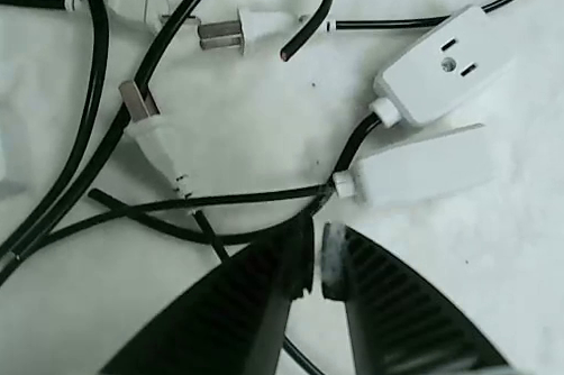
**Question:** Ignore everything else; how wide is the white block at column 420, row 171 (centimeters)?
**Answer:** About 2.3 centimeters

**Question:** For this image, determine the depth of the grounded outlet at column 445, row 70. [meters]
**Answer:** About 0.196 meters

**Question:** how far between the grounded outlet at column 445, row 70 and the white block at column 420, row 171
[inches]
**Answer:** About 1.6 inches

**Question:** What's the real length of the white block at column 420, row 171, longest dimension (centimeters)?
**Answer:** About 6.0 centimeters

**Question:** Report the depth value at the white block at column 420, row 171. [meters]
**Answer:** About 0.188 meters

